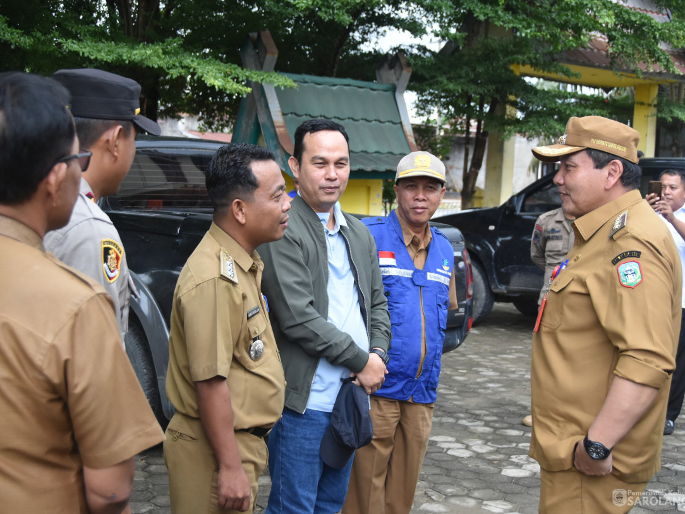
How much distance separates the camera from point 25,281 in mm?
1201

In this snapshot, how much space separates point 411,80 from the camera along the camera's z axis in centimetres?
994

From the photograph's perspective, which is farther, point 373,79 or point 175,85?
point 373,79

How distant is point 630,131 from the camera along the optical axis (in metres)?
2.40

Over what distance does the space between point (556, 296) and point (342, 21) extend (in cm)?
537

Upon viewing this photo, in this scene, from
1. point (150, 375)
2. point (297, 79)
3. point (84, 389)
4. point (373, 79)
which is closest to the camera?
point (84, 389)

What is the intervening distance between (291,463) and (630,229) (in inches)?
56.7

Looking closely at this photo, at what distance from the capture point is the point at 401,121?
862 cm

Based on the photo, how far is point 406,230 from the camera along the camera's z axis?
126 inches

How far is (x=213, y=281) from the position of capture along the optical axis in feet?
6.75

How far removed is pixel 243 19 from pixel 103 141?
232 inches

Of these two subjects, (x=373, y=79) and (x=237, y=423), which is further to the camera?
(x=373, y=79)

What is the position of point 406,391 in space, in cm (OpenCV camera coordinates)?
(28, 59, 298)

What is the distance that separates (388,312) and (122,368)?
1.84 m

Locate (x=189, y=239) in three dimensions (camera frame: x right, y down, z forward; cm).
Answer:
(-88, -10, 385)

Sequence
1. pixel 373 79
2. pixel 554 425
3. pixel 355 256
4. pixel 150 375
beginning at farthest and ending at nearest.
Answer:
1. pixel 373 79
2. pixel 150 375
3. pixel 355 256
4. pixel 554 425

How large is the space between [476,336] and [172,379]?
6439 millimetres

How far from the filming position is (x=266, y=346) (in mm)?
2216

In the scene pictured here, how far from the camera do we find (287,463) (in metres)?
2.52

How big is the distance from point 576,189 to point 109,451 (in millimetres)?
1812

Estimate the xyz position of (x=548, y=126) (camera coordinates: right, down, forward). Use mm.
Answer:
(2890, -1830, 9575)

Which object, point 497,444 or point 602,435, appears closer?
point 602,435

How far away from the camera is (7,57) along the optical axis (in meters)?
6.61
